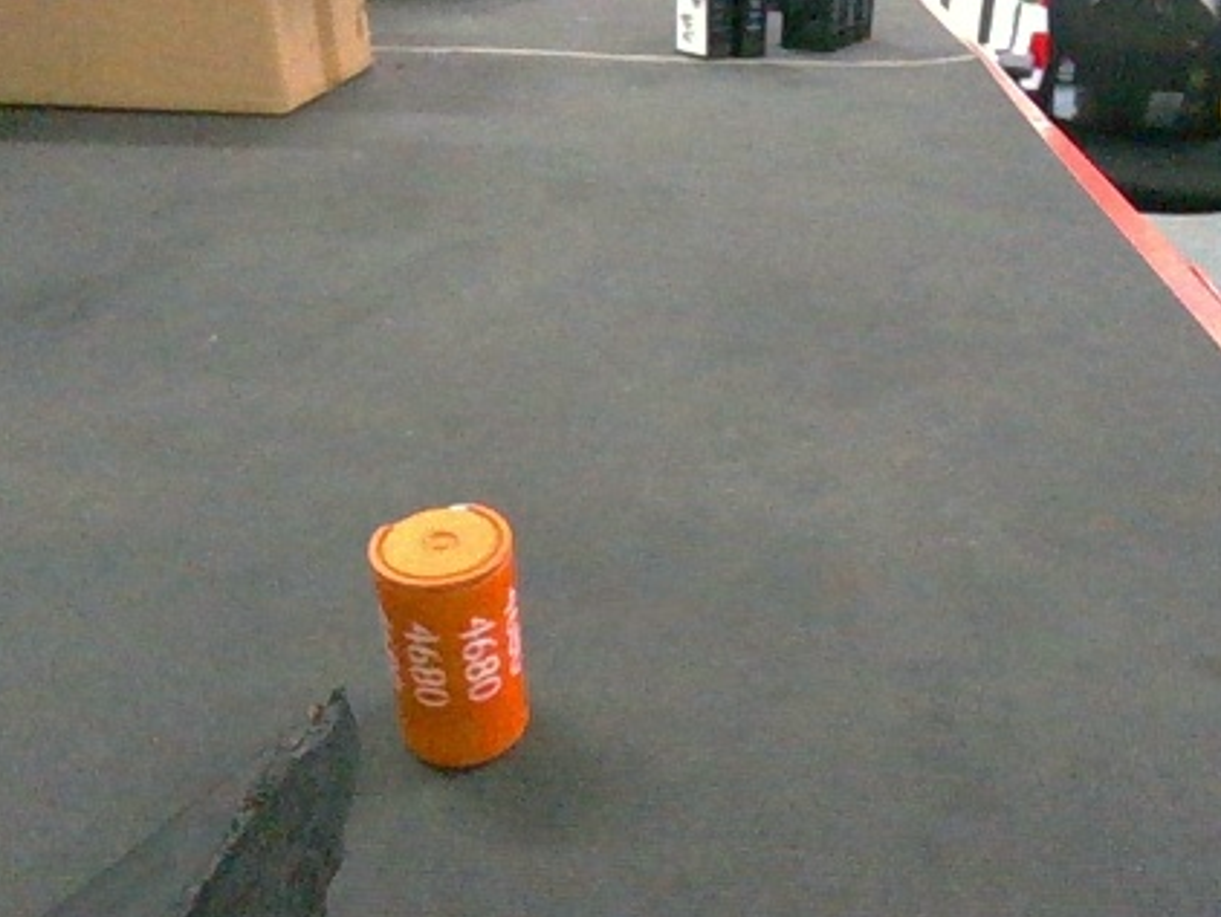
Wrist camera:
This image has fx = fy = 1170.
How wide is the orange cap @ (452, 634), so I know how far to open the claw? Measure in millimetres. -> 42 millimetres
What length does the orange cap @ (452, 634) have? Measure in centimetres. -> 8.9 centimetres
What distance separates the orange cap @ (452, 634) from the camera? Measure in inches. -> 14.4 inches
